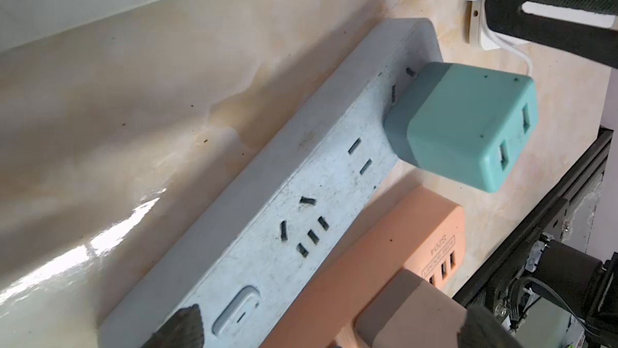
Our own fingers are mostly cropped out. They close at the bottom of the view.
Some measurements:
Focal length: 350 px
- Figure out whether the grey power strip seen at (283, 204) lies left or right of the hand.
- Left
- Quick one: in the hand's frame, is the grey power strip seen at (283, 204) up or down from the tool line, and how far?
- Up: 0.4 inches
- How far must the jaws travel forward to reach the level of the grey power strip seen at (283, 204)?
- 1.5 inches
